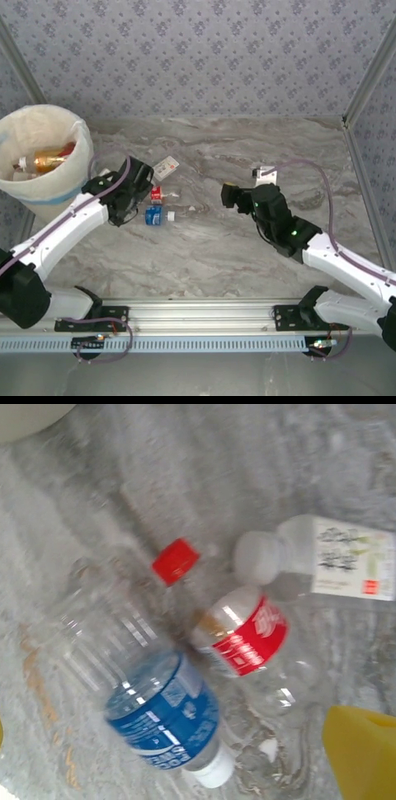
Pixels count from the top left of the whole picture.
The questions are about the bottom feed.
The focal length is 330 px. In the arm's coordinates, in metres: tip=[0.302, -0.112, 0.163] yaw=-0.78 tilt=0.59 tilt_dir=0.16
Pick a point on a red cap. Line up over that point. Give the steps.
Red cap: pixel (175, 561)
Spot straight below the gripper: (86, 656)
Gap right in the image: about 0.049 m
Gap up in the image: about 0.063 m
Image right, in the arm's axes = (cos(yaw), sin(yaw)) = (cos(-0.78), sin(-0.78)) = (0.711, -0.703)
Image up, in the arm's axes = (-sin(yaw), cos(yaw)) = (0.703, 0.711)
Move = gap right * image right + gap up * image up = 0.049 * (0.711, -0.703) + 0.063 * (0.703, 0.711) = (0.079, 0.010) m
New position = tip + move = (0.302, -0.112) + (0.079, 0.010) = (0.381, -0.102) m
Length of the move = sqrt(0.079^2 + 0.010^2) = 0.080 m
Lined up to begin with (within 0.02 m)? 0.080 >= 0.02, so no
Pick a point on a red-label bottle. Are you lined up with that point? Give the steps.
Red-label bottle: pixel (247, 643)
Spot straight below the gripper: (86, 656)
Gap right in the image: about 0.091 m
Gap up in the image: about 0.011 m
Image right, in the arm's axes = (cos(yaw), sin(yaw)) = (cos(-0.78), sin(-0.78)) = (0.711, -0.703)
Image up, in the arm's axes = (-sin(yaw), cos(yaw)) = (0.703, 0.711)
Move = gap right * image right + gap up * image up = 0.091 * (0.711, -0.703) + 0.011 * (0.703, 0.711) = (0.072, -0.056) m
New position = tip + move = (0.302, -0.112) + (0.072, -0.056) = (0.374, -0.168) m
Length of the move = sqrt(0.072^2 + (-0.056)^2) = 0.091 m
Lined up (within 0.02 m)? 0.091 >= 0.02, so no
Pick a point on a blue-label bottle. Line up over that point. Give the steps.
Blue-label bottle: pixel (161, 713)
Spot straight below the gripper: (86, 656)
Gap right in the image: about 0.032 m
Gap up in the image: about -0.026 m
Image right, in the arm's axes = (cos(yaw), sin(yaw)) = (cos(-0.78), sin(-0.78)) = (0.711, -0.703)
Image up, in the arm's axes = (-sin(yaw), cos(yaw)) = (0.703, 0.711)
Move = gap right * image right + gap up * image up = 0.032 * (0.711, -0.703) + (-0.026) * (0.703, 0.711) = (0.004, -0.041) m
New position = tip + move = (0.302, -0.112) + (0.004, -0.041) = (0.306, -0.153) m
Length of the move = sqrt(0.004^2 + (-0.041)^2) = 0.041 m
Lined up to begin with (within 0.02 m)? 0.041 >= 0.02, so no
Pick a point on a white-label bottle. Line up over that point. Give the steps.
White-label bottle: pixel (334, 557)
Spot straight below the gripper: (86, 656)
Gap right in the image: about 0.173 m
Gap up in the image: about 0.071 m
Image right, in the arm's axes = (cos(yaw), sin(yaw)) = (cos(-0.78), sin(-0.78)) = (0.711, -0.703)
Image up, in the arm's axes = (-sin(yaw), cos(yaw)) = (0.703, 0.711)
Move = gap right * image right + gap up * image up = 0.173 * (0.711, -0.703) + 0.071 * (0.703, 0.711) = (0.173, -0.071) m
New position = tip + move = (0.302, -0.112) + (0.173, -0.071) = (0.475, -0.183) m
Length of the move = sqrt(0.173^2 + (-0.071)^2) = 0.187 m
Lined up to begin with (within 0.02 m)? 0.187 >= 0.02, so no
